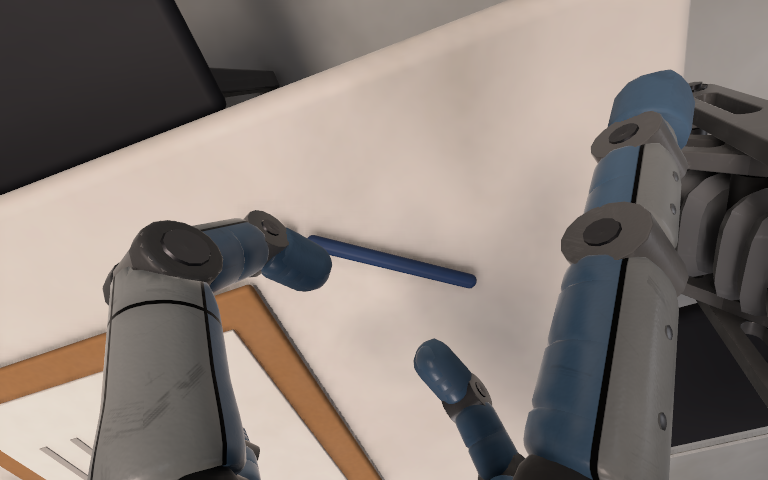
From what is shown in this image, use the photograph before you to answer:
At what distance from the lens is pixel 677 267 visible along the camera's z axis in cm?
5.4

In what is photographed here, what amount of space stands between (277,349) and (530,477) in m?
0.26

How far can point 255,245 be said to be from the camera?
0.08 meters

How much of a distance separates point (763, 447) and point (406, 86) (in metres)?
2.78

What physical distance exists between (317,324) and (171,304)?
0.22 m

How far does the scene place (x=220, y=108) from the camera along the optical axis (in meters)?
0.44

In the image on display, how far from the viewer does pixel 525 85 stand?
0.19 meters

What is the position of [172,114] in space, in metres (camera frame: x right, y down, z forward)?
(-0.286, -0.170, 0.437)

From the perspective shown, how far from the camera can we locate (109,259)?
0.757ft

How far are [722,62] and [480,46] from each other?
1150mm

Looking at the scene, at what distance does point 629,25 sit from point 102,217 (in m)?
0.34

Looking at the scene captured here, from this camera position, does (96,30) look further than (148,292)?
Yes

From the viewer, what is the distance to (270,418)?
0.30 m

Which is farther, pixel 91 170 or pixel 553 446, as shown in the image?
pixel 91 170

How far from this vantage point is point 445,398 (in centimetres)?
11.6

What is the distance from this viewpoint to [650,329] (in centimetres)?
4.5

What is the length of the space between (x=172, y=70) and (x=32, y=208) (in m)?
0.28

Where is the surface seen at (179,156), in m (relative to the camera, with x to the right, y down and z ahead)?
(-0.127, -0.052, 0.200)

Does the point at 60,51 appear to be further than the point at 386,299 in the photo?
Yes

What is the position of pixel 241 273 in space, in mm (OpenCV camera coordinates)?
(-33, 8, 75)

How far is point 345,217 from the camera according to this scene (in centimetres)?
22.3

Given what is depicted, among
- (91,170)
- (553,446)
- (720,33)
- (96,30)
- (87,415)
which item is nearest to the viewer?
(553,446)

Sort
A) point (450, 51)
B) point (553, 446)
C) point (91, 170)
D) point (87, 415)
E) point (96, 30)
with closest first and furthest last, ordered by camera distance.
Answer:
point (553, 446) → point (450, 51) → point (91, 170) → point (87, 415) → point (96, 30)
